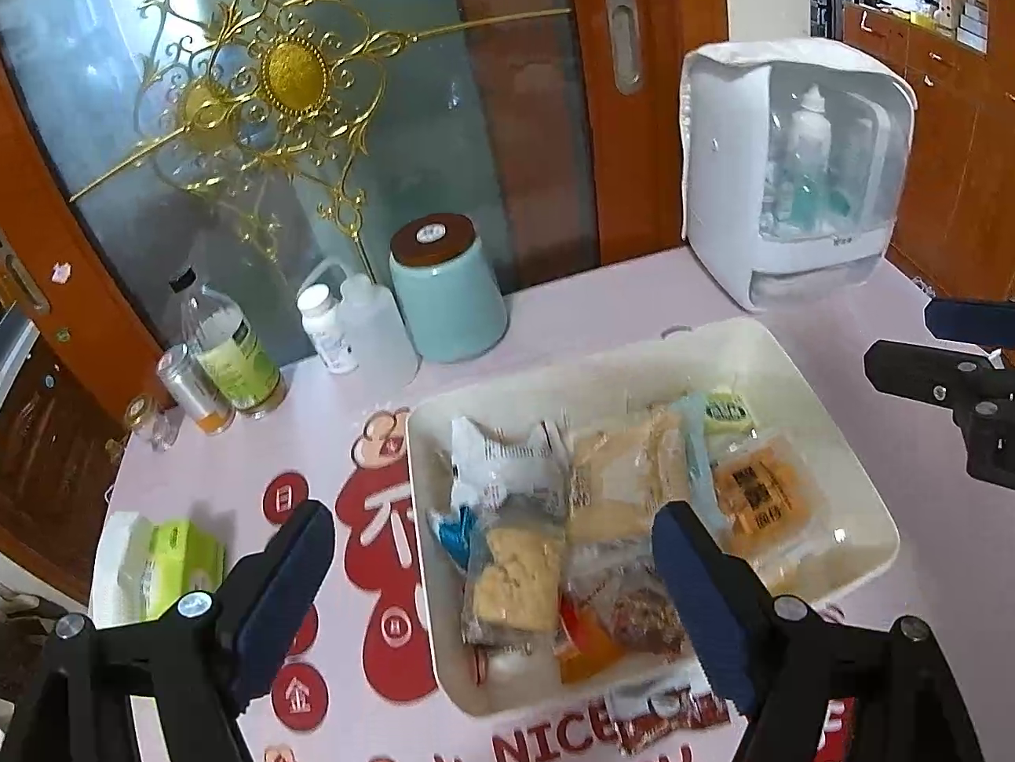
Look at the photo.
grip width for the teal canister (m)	0.100
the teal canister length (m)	0.157
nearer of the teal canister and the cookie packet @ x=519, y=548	cookie packet
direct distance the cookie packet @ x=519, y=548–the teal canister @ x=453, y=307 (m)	0.256
